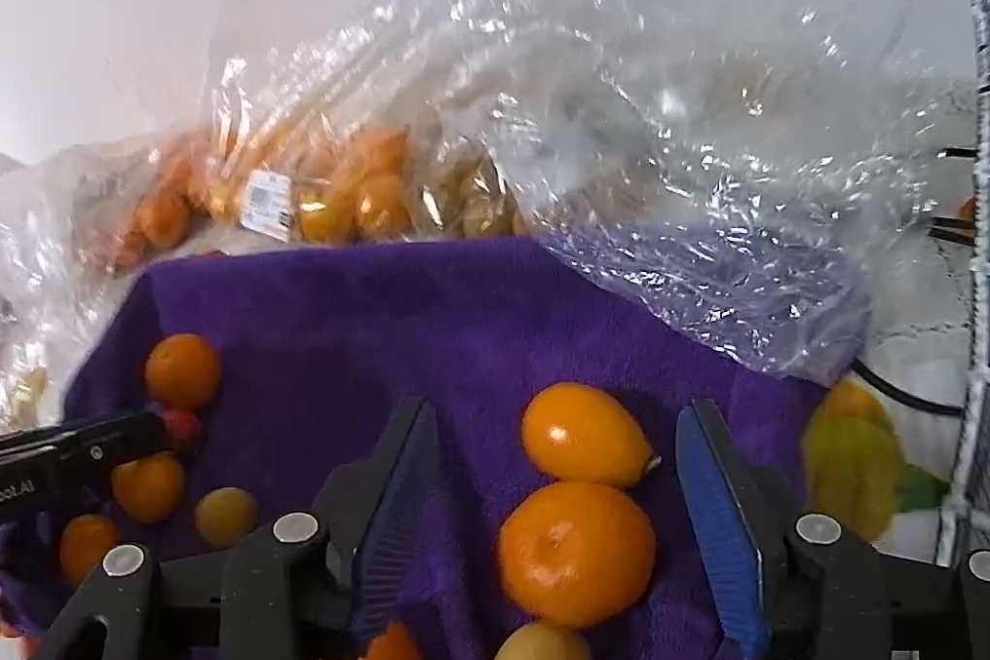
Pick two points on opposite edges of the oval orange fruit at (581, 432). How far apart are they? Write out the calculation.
Actual size ≈ 4.1 cm
Endpoints: (521, 425), (650, 442)
Size in the image = √((650 − 521)² + (442 − 425)²) = 130 px
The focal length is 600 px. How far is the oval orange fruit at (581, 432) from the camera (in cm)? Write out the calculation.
Distance from the camera = focal length × actual size ÷ size in the image = 600 × 4.1 ÷ 130 = 18.9 cm
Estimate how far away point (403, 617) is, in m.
0.166
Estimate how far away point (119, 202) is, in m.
0.346
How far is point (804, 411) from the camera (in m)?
0.162
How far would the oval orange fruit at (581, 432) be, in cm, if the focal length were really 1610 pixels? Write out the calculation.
Distance from the camera = focal length × actual size ÷ size in the image = 1610 × 4.1 ÷ 130 = 50.8 cm
